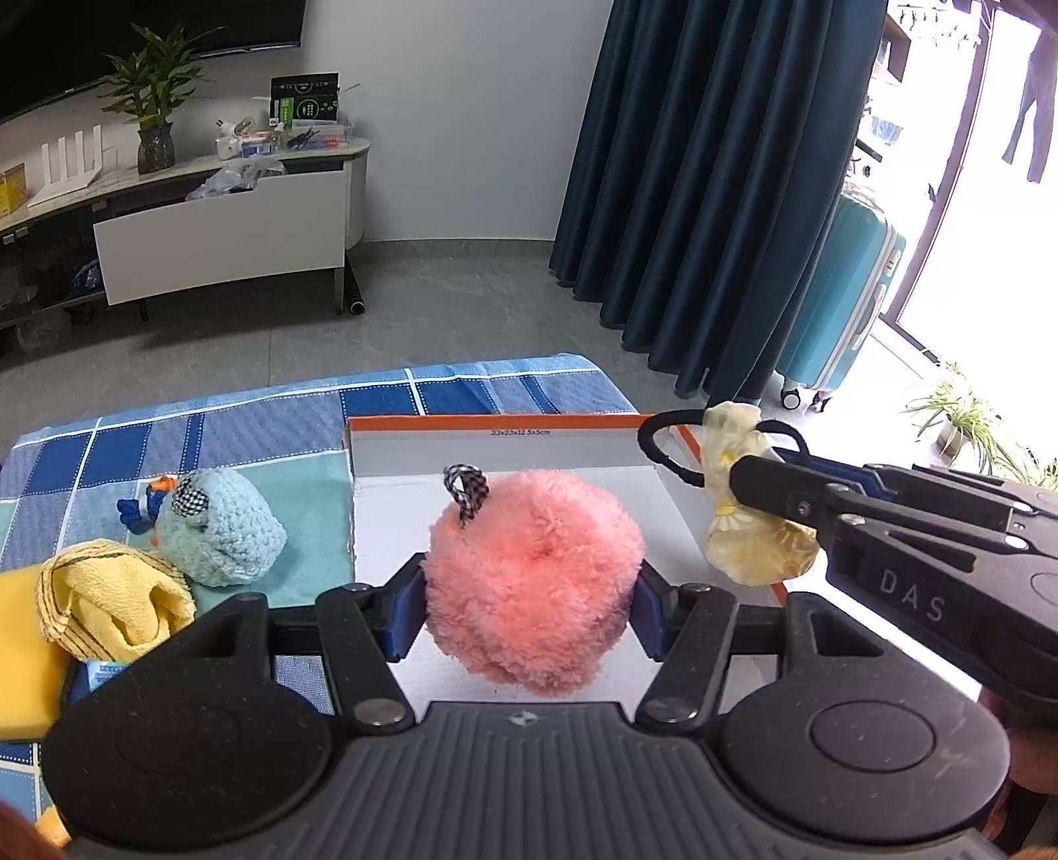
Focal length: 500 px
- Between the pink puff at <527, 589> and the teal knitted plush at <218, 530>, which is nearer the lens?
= pink puff
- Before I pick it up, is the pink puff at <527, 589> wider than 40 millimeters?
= Yep
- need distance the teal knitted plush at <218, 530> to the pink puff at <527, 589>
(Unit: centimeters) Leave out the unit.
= 17
